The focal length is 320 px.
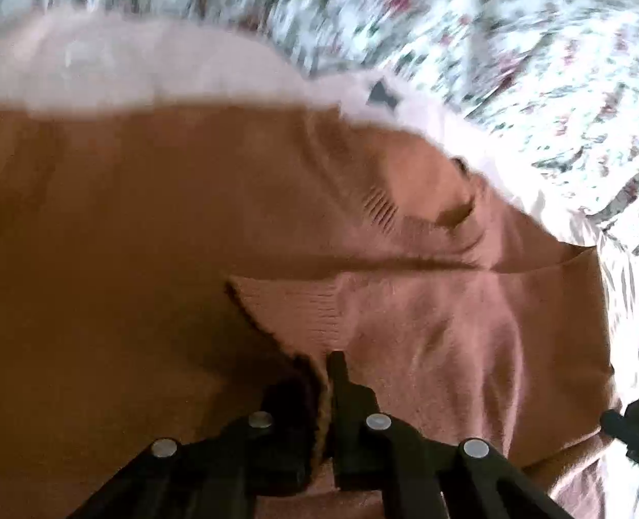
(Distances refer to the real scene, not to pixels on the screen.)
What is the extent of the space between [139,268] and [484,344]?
0.685ft

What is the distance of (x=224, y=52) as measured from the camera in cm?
21.2

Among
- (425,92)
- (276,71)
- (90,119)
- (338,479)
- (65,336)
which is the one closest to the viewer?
(338,479)

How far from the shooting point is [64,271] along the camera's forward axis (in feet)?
0.36

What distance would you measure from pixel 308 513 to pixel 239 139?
0.20 m

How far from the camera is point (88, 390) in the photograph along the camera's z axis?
0.317 ft

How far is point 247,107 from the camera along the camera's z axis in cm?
18.8

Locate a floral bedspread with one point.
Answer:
(480, 11)

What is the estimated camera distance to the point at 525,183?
353 millimetres

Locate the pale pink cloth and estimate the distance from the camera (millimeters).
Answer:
(132, 62), 173 millimeters

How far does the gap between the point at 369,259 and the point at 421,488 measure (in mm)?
138

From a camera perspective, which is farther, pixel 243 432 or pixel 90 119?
pixel 90 119

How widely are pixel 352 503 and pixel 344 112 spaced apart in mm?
256

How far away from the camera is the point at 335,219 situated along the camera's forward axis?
0.18 metres

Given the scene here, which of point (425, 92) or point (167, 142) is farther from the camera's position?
point (425, 92)

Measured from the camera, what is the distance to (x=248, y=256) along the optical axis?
0.15 m

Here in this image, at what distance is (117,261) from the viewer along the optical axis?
0.12m

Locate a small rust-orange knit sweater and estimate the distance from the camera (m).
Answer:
[96,252], 0.120 m

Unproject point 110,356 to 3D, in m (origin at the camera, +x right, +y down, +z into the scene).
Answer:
(-0.088, 0.039, 0.108)

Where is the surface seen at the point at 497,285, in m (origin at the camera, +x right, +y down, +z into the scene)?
(0.143, 0.019, 0.227)
